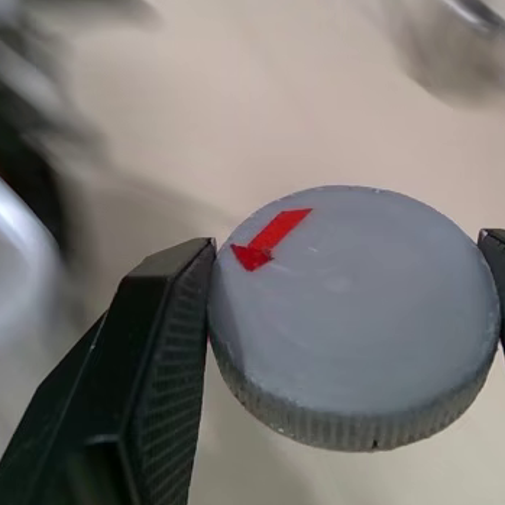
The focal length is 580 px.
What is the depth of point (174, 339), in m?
0.07
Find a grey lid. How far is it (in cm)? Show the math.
Position in the image: (353, 340)
Edges: (210, 318), (498, 318)
Size in pixels = 498 - 210 = 288 px
Physical size ≈ 4.5 cm
Distance from the camera = focal length · physical size / size in pixels = 580 · 4.5 / 288 = 9.1 cm
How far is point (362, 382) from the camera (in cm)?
8.0
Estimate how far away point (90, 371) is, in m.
0.06
